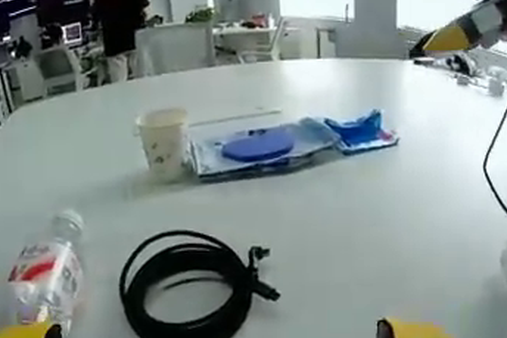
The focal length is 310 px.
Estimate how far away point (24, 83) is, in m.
4.290
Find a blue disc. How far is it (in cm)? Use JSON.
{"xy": [266, 143], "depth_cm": 44.8}
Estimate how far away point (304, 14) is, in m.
3.614
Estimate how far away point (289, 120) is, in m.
0.570
